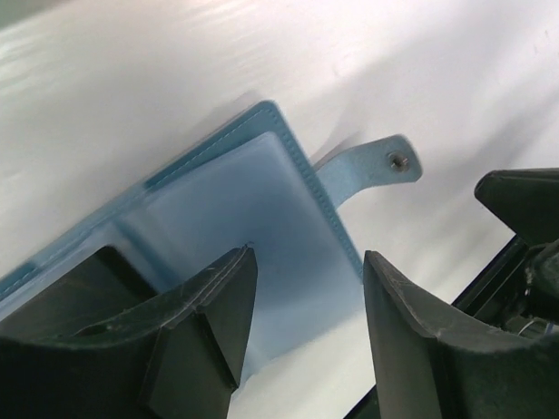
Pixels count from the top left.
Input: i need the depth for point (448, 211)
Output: It's about 252 mm away.
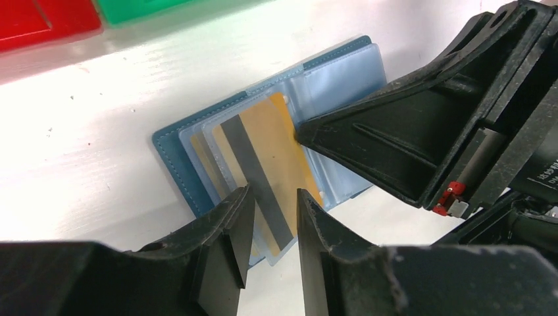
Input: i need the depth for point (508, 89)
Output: It's about 119 mm away.
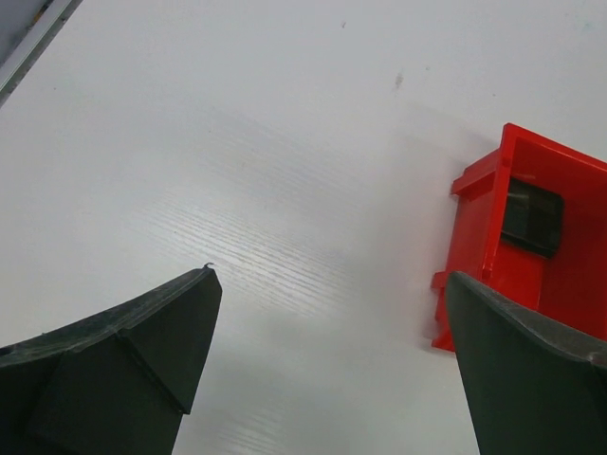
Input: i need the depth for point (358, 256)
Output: It's about 342 mm away.
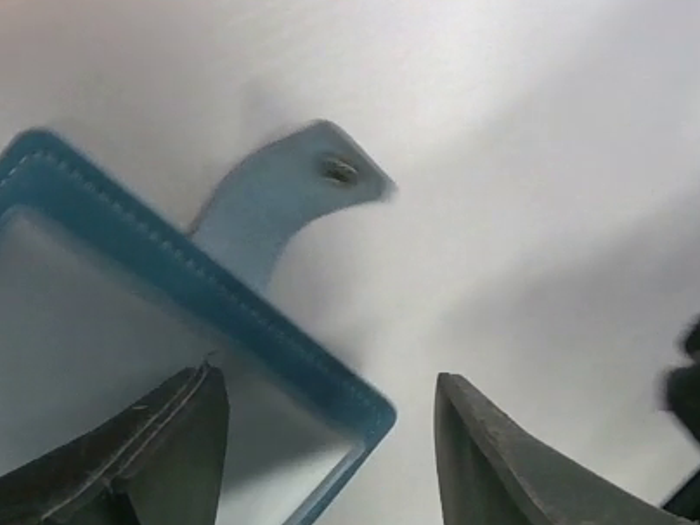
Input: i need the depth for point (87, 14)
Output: It's about 144 mm away.
